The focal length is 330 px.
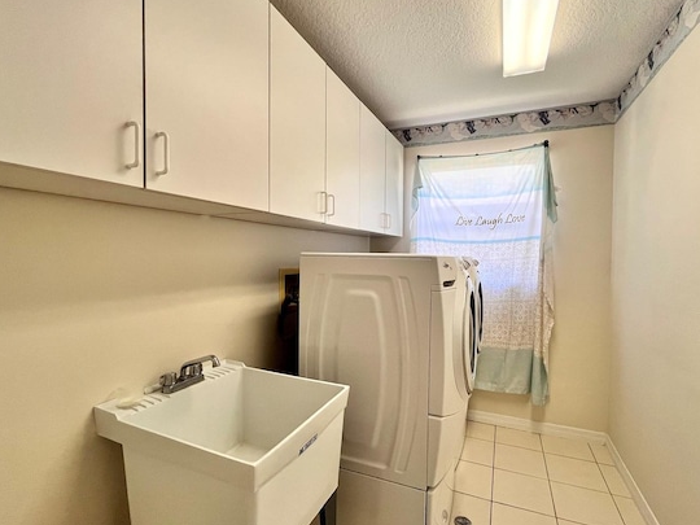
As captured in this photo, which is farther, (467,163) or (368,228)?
(467,163)

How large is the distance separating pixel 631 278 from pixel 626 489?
4.13 ft

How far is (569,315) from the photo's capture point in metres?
2.44

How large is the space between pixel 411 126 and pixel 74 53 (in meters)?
2.54

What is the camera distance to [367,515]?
1.47 metres

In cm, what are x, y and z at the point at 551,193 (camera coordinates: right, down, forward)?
(152, -52, 241)

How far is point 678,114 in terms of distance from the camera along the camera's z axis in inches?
56.0

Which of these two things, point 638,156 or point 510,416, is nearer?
point 638,156

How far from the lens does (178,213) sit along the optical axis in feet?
4.43

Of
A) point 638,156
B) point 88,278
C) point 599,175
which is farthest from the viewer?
point 599,175

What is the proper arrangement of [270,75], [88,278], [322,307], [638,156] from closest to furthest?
[88,278], [270,75], [322,307], [638,156]

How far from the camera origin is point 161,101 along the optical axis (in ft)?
2.96

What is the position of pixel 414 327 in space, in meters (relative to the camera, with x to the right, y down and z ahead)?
(0.27, 0.27, 1.36)

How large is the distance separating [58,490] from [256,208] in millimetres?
1015

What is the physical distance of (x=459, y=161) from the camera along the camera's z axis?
8.87 ft

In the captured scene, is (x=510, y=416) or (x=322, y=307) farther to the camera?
(x=510, y=416)

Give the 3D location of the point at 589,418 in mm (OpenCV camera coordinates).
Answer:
(1809, 1172, 2403)

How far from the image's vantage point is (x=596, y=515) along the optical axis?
1.70m

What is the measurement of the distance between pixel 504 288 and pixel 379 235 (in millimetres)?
1091

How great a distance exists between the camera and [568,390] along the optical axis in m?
2.45

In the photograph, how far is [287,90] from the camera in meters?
1.36

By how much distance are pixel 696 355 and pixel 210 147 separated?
1.97m

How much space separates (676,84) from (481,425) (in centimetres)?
251
